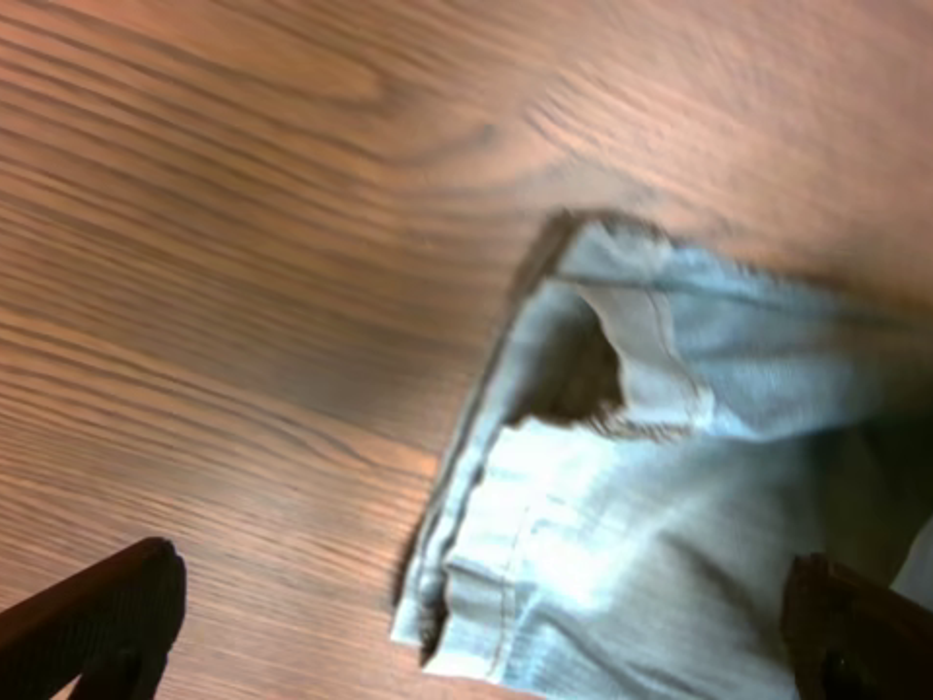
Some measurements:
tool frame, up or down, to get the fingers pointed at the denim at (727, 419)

Down.

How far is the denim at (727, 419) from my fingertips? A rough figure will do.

Around 19cm.

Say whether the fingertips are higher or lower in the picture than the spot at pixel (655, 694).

Higher.

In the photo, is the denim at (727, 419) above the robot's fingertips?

Yes.

